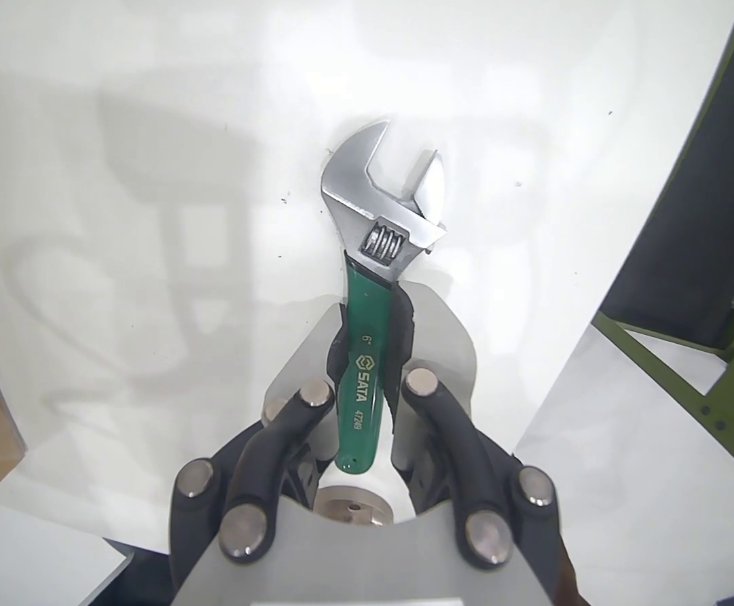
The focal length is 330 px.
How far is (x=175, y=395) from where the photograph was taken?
0.510 feet

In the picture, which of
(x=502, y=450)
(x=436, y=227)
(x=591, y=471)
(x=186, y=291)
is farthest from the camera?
(x=591, y=471)

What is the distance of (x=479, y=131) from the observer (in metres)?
0.094

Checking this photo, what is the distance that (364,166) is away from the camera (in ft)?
0.317

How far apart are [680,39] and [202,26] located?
0.134m

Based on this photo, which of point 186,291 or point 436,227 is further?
point 186,291

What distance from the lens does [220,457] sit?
7.6 cm

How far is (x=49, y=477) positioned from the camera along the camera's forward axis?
0.201 metres

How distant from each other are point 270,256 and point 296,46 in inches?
2.52

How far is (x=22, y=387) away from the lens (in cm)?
16.4

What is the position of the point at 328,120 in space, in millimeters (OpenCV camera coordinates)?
(-12, -54, 97)

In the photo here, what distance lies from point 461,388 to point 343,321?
0.151 feet

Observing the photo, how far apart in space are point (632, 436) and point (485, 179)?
123.1 centimetres

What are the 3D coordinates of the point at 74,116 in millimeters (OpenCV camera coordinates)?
(-96, -61, 102)

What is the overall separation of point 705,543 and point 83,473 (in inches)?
83.02

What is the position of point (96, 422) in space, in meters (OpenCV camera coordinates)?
(-0.147, 0.065, 0.171)

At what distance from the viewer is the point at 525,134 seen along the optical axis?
0.306ft

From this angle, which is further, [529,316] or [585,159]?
[529,316]

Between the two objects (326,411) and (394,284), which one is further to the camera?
(394,284)

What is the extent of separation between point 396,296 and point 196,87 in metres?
0.088

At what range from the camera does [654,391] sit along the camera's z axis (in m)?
0.861

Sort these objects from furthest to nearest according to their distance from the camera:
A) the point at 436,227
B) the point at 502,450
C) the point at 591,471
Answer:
the point at 591,471 → the point at 436,227 → the point at 502,450

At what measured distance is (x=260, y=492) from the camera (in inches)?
2.45
